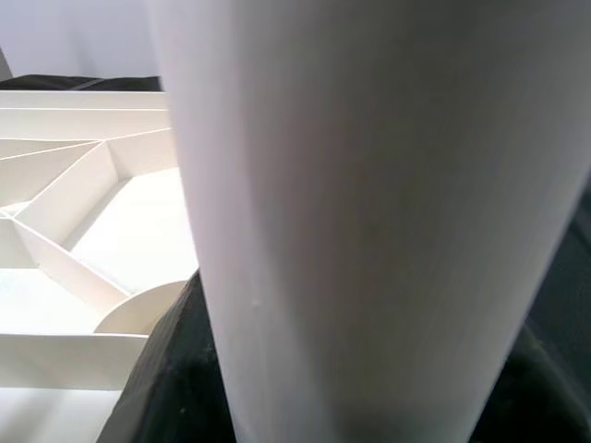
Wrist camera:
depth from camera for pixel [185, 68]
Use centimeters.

4.5 centimeters

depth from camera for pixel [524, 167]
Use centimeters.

4.7 centimeters

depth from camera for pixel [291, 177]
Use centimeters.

4.5 centimeters

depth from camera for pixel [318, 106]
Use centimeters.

4.1 centimeters

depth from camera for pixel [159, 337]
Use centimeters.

6.3 centimeters

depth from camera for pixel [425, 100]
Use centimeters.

4.0 centimeters

